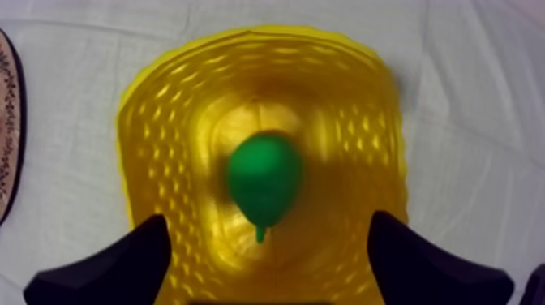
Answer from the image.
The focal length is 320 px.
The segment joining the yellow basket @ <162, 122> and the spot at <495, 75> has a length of 0.335 m.
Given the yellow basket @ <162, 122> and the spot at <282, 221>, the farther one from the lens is the spot at <282, 221>.
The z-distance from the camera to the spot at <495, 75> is 0.282 m.
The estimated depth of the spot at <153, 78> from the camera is 0.176 m.
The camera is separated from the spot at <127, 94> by 0.171 m.
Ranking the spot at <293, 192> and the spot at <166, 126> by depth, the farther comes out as the spot at <293, 192>.
